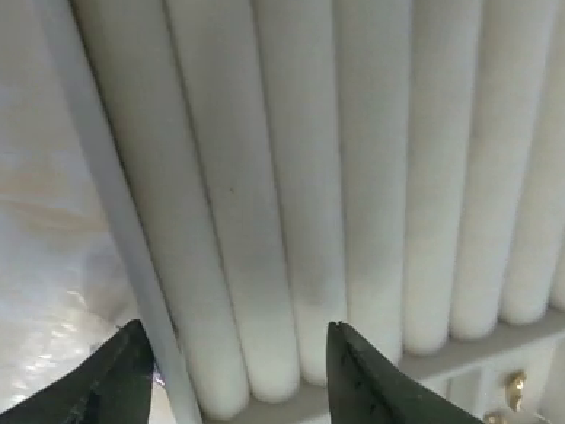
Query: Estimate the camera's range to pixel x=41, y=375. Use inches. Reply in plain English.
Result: The camera is separated from pixel x=41, y=375 by 3.3 inches.
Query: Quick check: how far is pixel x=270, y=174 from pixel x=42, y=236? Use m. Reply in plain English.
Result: Taking depth into account, pixel x=270, y=174 and pixel x=42, y=236 are 0.059 metres apart.
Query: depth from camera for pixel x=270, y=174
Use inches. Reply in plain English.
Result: In camera coordinates, pixel x=270, y=174 has a depth of 5.3 inches.
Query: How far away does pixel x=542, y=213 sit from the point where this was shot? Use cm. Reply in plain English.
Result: Pixel x=542, y=213 appears at a camera distance of 17.0 centimetres.
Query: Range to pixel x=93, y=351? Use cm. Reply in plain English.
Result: The range from the camera to pixel x=93, y=351 is 9.4 centimetres.
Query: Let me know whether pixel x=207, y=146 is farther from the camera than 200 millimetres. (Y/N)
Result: N
